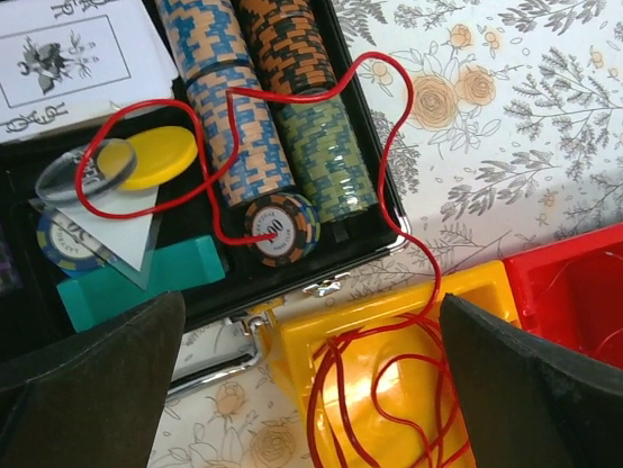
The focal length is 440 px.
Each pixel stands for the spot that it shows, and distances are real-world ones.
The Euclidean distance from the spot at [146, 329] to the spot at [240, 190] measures 12.1cm.
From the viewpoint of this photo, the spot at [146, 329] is 11.7cm away.
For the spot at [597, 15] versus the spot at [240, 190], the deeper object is the spot at [597, 15].
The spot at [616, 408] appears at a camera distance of 6.2cm.
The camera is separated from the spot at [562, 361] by 8.7cm.
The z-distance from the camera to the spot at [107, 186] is 21.6cm.
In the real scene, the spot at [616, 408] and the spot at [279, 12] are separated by 23.7cm, point to point.
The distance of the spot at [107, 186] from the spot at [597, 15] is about 39.7cm.
